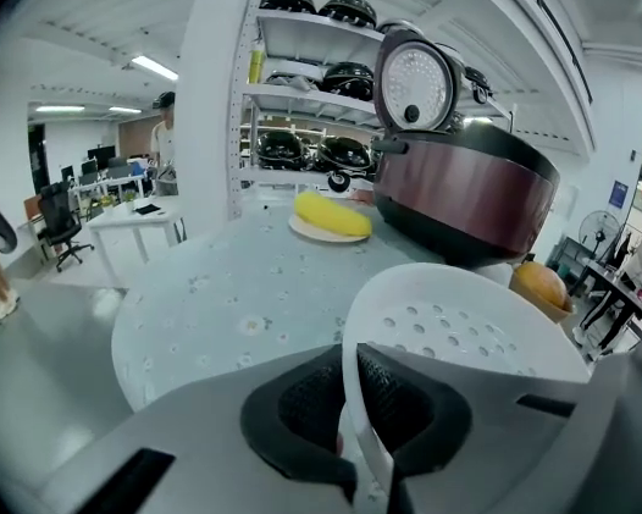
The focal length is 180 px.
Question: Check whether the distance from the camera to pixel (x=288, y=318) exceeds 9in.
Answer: No

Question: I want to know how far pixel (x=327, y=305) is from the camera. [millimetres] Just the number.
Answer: 178

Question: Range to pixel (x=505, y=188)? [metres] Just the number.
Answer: 0.154

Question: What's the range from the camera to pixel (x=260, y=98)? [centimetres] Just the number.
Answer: 79.9

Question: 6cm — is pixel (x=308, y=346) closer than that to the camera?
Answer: No

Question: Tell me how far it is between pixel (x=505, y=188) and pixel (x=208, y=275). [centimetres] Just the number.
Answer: 37.6

